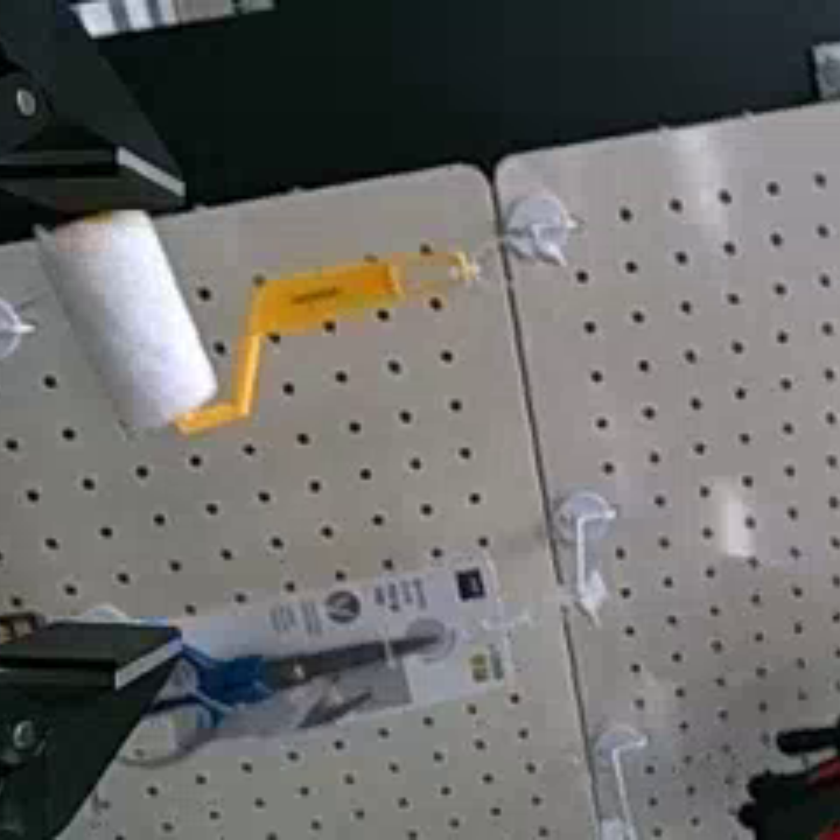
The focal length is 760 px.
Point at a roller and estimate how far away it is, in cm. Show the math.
Location: (106, 271)
Endpoints: (78, 340), (179, 292)
Size in pixels = √((179 − 78)² + (340 − 292)²) = 112 px
Actual size ≈ 4.1 cm
Depth = focal length × actual size ÷ size in pixels = 760 × 4.1 ÷ 112 = 27.8 cm
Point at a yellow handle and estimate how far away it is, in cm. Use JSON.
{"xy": [309, 299], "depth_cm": 31.8}
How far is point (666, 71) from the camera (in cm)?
42.6
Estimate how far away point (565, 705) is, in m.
0.500
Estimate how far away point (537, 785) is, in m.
0.514
